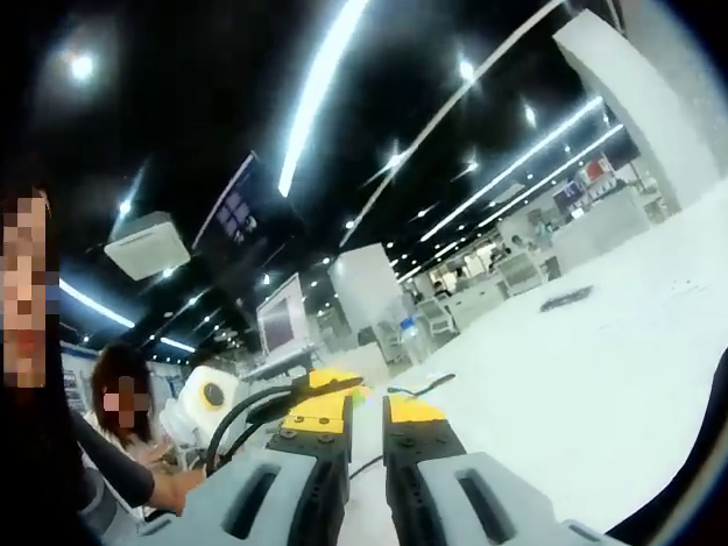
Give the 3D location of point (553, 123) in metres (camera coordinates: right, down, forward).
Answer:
(3.439, -2.784, 2.874)

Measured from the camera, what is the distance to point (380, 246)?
5.623 metres

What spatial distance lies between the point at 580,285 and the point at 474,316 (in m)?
2.332

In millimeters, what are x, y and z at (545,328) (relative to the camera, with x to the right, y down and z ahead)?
(359, 111, 383)

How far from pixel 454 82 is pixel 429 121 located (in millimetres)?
650

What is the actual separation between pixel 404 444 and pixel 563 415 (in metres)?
0.206

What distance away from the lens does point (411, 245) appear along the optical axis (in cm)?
561.3

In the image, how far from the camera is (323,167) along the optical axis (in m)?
2.934

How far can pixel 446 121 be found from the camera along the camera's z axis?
9.114 ft

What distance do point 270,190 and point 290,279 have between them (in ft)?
1.061

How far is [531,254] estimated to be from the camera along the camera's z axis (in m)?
1.941

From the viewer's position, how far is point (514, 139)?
131.43 inches

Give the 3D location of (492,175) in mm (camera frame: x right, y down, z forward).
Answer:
(2640, -2055, 4341)

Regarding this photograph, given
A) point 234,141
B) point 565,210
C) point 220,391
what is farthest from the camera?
point 565,210

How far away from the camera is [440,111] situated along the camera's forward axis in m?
2.228

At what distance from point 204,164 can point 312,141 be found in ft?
3.993

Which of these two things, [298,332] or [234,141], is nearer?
[298,332]

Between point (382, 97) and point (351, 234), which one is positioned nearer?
point (382, 97)

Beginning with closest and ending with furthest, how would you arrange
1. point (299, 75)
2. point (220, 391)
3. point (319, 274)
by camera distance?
1. point (220, 391)
2. point (299, 75)
3. point (319, 274)

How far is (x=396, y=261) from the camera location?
577.1 centimetres

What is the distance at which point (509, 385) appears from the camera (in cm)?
27.2

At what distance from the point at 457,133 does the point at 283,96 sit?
2559 mm

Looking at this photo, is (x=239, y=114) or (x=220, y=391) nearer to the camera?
(x=220, y=391)
